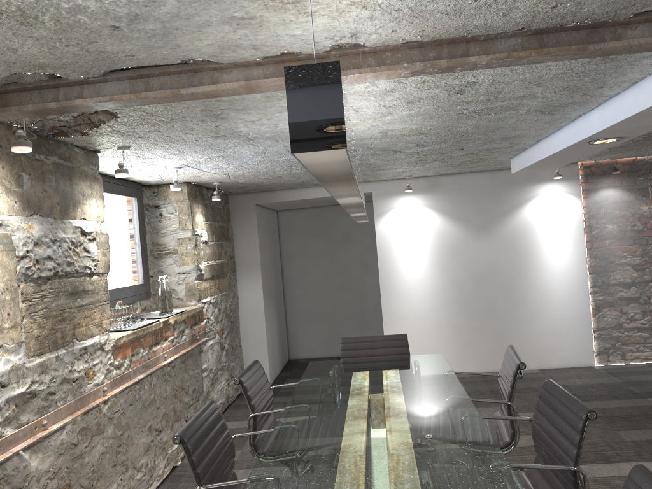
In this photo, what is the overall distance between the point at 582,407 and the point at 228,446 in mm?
1478

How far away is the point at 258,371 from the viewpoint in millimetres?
3358

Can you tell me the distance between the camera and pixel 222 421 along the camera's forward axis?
2.57 m

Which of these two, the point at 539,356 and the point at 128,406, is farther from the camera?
the point at 539,356

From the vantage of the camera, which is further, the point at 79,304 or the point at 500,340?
the point at 500,340

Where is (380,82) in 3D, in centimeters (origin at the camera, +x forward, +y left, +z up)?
(230, -22, 66)

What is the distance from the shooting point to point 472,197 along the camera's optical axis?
19.8 feet

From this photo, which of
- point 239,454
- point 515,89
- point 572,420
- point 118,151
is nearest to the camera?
point 572,420

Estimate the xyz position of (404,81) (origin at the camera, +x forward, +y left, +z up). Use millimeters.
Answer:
(2325, -324, 670)

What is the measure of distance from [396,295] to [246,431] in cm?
223

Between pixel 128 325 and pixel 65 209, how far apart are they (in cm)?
118

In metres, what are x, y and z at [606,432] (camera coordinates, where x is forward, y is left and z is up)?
(4.05, -2.01, -1.35)

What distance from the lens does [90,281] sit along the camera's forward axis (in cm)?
307

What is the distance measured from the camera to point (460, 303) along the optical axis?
6056 mm

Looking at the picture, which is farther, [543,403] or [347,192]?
[543,403]

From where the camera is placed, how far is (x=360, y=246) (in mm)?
7506

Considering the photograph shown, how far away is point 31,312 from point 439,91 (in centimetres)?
208

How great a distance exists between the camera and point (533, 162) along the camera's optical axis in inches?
175

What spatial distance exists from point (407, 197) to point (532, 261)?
148 cm

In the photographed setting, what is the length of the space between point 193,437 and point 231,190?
393cm

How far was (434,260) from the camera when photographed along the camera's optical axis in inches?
239

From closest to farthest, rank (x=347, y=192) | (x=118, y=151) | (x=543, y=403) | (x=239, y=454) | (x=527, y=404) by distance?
(x=347, y=192)
(x=543, y=403)
(x=118, y=151)
(x=239, y=454)
(x=527, y=404)

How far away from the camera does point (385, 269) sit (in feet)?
20.1
